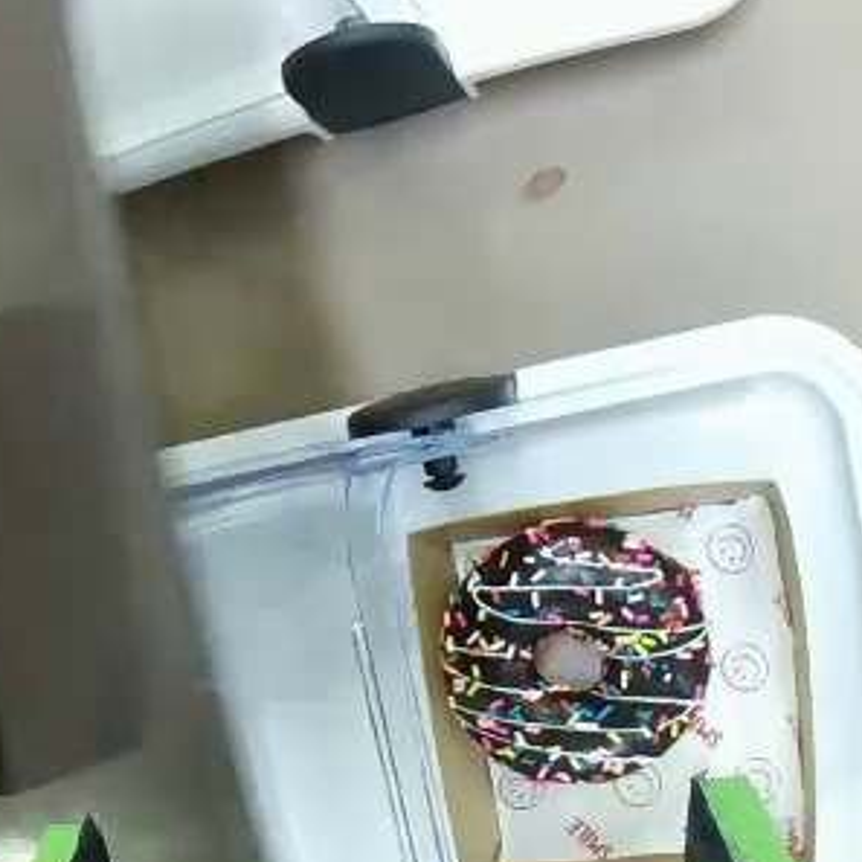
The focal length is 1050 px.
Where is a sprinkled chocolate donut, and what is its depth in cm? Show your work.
Pixel: (579, 634)
Edges: (442, 651), (706, 651)
Apparent size = 706 - 442 = 264 px
True size: about 9.0 cm
Distance = focal length * true size / apparent size = 1050 * 9.0 / 264 = 35.8 cm
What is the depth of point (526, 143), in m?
0.372
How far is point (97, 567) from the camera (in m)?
0.202
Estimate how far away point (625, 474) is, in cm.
35.7
